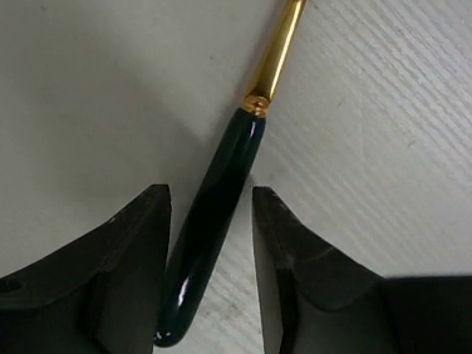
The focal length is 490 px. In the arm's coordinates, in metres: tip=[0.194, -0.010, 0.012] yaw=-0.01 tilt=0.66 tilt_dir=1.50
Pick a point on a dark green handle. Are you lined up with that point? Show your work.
Dark green handle: pixel (203, 231)
Spot straight below the gripper: (217, 194)
Error right in the picture ≈ -0.005 m
Error up in the picture ≈ -0.012 m
Picture right, in the arm's axes = (cos(yaw), sin(yaw)) = (cos(-0.01), sin(-0.01)) = (1.000, -0.010)
Picture up, in the arm's axes = (-sin(yaw), cos(yaw)) = (0.010, 1.000)
Move = error right × picture right + error up × picture up = -0.005 × (1.000, -0.010) + (-0.012) × (0.010, 1.000) = (-0.005, -0.012) m
New position = tip + move = (0.194, -0.010) + (-0.005, -0.012) = (0.189, -0.022) m
Length of the move = √((-0.005)² + (-0.012)²) = 0.013 m
Lined up (within 0.02 m)? 0.013 < 0.02, so yes
